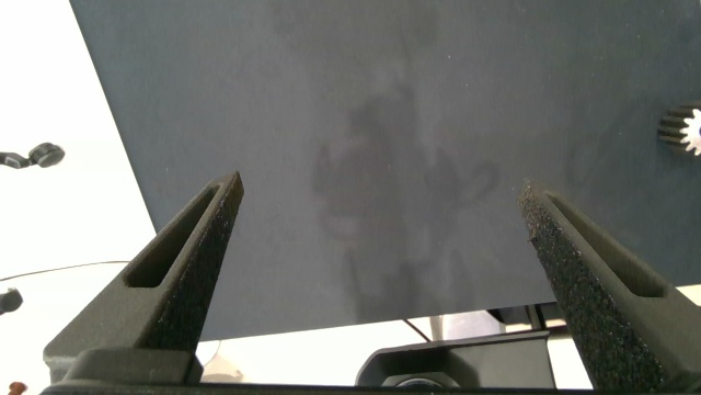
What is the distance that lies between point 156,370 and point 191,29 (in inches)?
13.05

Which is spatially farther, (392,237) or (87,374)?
(392,237)

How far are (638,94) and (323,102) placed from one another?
0.895ft

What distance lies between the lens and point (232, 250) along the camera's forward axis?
0.375 meters

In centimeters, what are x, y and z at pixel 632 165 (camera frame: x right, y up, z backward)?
(25.6, 2.9, -31.9)

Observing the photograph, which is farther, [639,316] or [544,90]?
[544,90]

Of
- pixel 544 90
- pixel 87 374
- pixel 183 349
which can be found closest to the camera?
pixel 87 374

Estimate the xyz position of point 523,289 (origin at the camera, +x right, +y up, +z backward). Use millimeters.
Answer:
(176, -94, -360)

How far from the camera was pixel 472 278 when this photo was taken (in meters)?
0.361

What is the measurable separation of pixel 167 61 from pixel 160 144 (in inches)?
3.07

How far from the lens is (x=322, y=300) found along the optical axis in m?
0.382

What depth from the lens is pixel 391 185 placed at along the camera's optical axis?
1.123 feet

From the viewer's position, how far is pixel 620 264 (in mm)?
89

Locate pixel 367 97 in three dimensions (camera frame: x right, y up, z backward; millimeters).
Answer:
(15, 90, -321)

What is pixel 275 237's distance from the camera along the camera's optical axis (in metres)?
0.367

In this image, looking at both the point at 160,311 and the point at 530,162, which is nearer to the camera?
the point at 160,311

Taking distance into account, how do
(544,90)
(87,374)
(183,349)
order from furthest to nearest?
(544,90)
(183,349)
(87,374)

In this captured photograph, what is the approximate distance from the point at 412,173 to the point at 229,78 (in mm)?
191

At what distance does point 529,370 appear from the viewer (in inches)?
16.26

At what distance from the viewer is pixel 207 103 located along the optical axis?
33.3cm

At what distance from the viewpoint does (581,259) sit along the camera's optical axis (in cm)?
8.8

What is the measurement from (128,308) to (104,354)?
0.010m

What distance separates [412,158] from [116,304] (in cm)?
28.8
